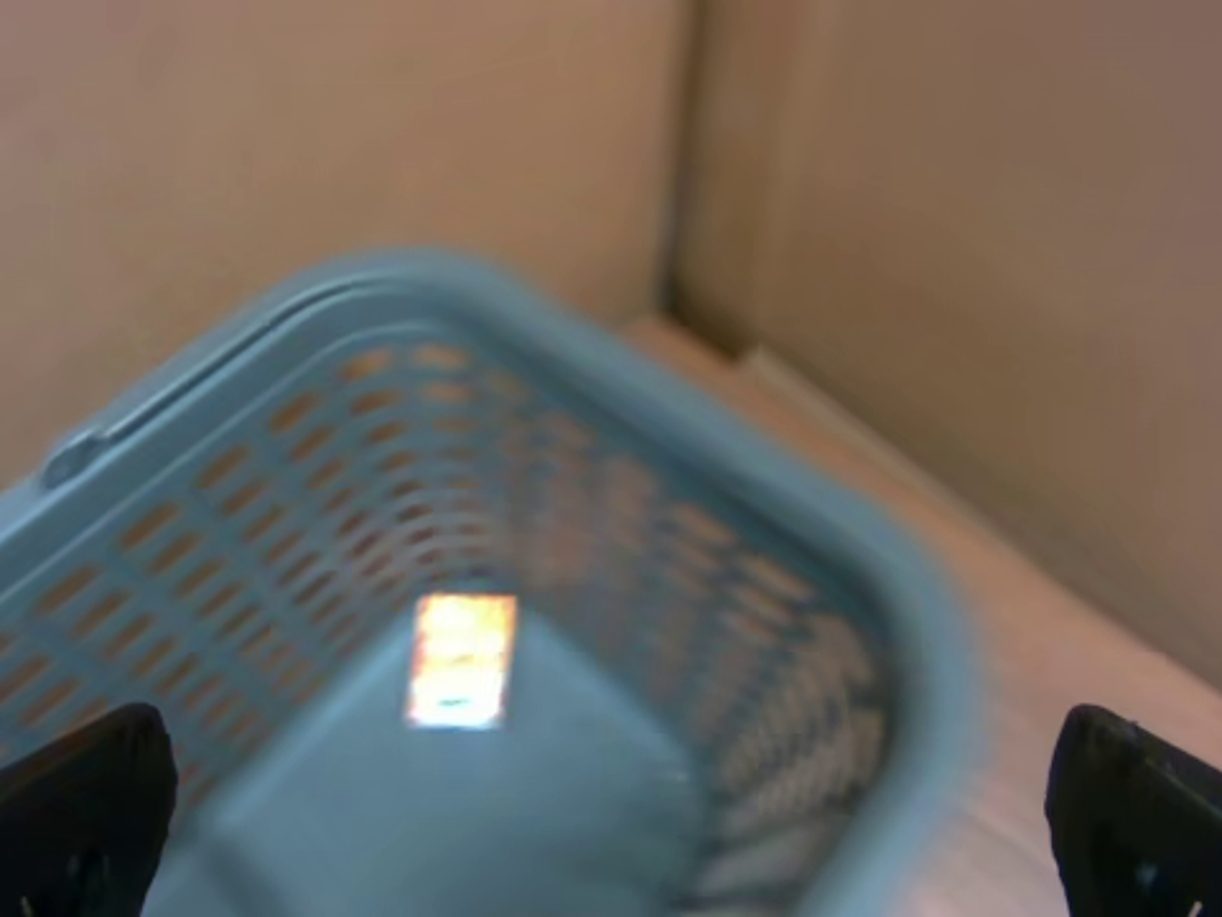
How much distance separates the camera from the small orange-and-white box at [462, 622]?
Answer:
Approx. 491 mm.
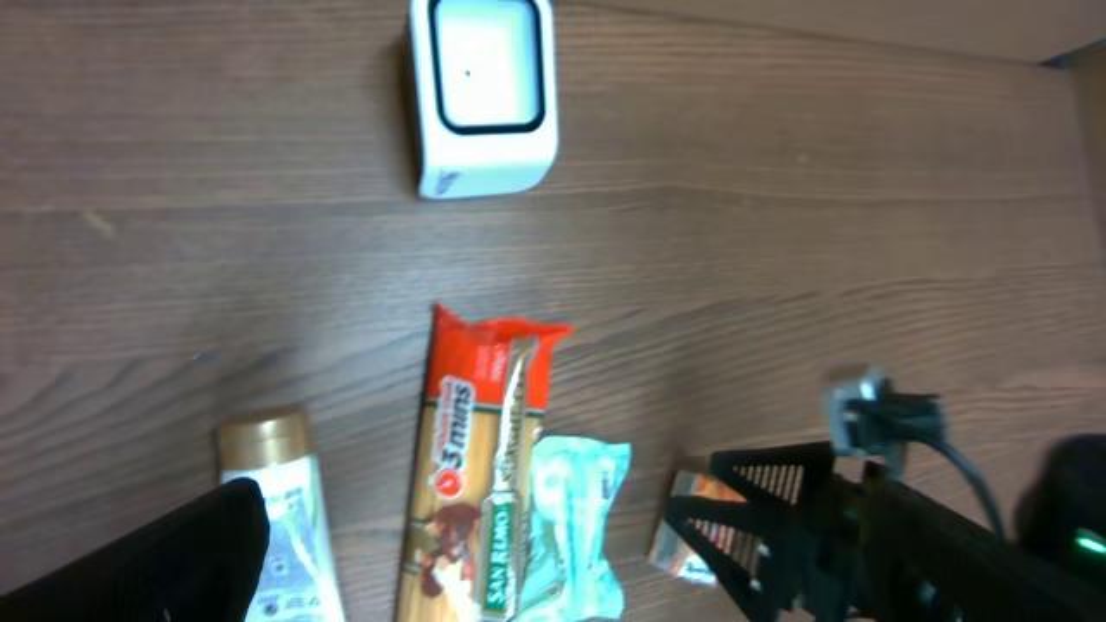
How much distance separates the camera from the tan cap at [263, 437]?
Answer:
Approx. 311 mm.
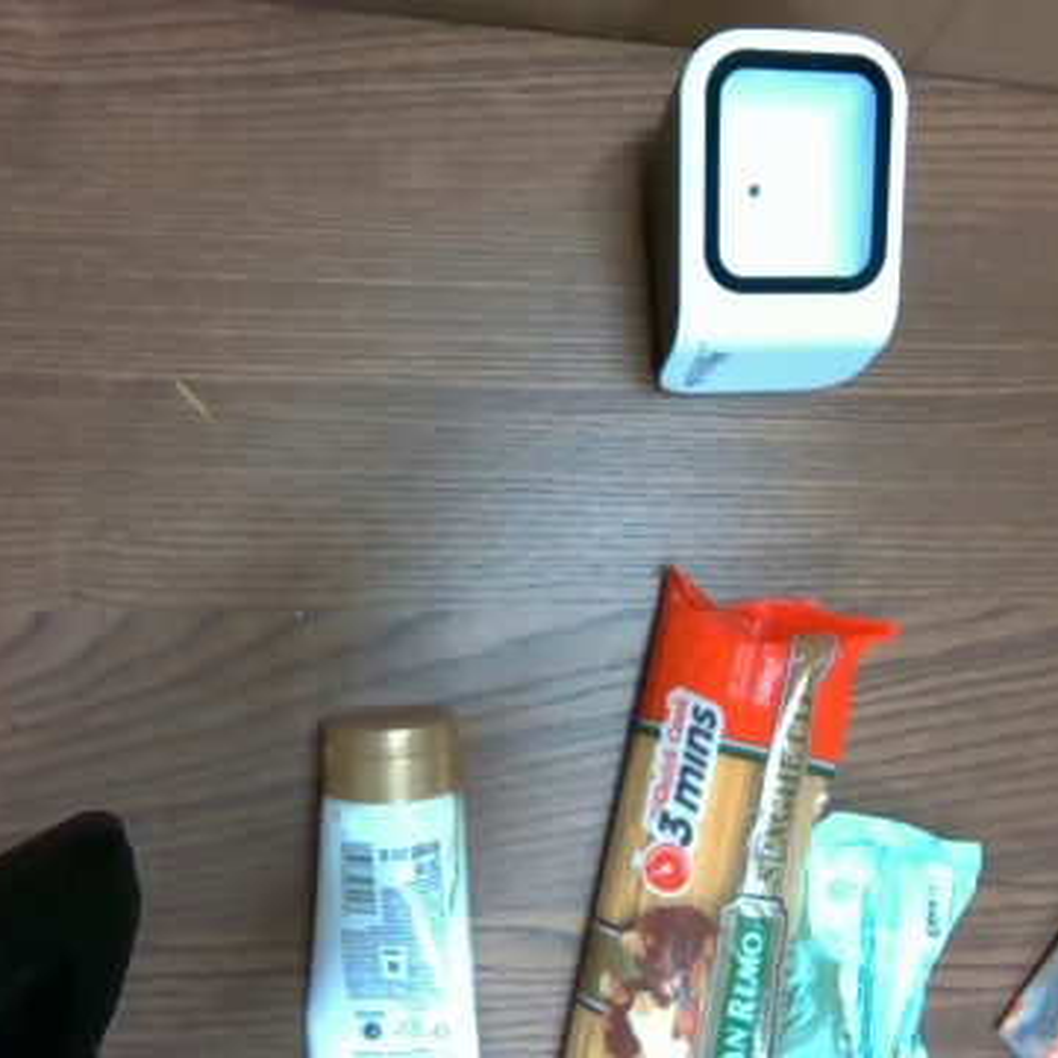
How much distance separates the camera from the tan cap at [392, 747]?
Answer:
Approx. 336 mm.
